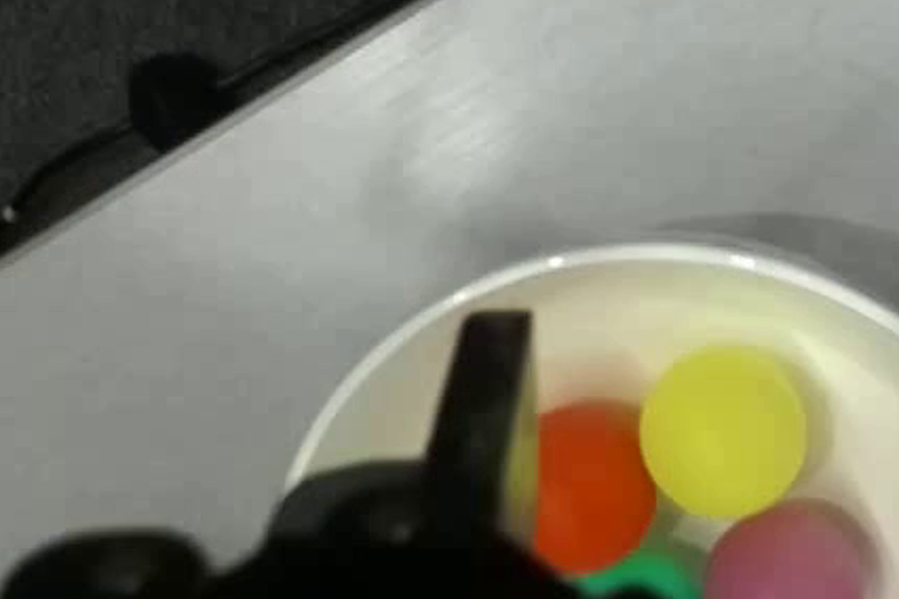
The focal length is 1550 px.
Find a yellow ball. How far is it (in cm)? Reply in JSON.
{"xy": [718, 416], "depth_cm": 35.8}
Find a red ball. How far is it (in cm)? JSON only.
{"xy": [598, 494], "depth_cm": 36.7}
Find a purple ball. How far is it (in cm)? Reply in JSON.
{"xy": [794, 557], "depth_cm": 36.8}
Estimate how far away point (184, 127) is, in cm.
111.6
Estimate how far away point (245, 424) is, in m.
0.42
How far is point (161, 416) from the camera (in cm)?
41.9
